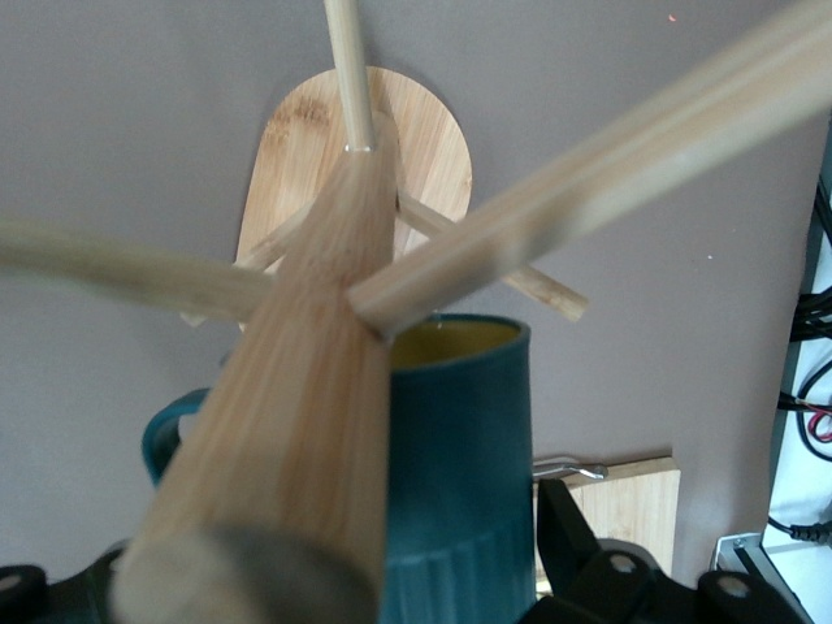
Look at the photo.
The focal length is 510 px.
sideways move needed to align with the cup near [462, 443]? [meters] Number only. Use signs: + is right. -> 0.020
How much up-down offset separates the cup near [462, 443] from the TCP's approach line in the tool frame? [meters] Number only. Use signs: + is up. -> 0.038
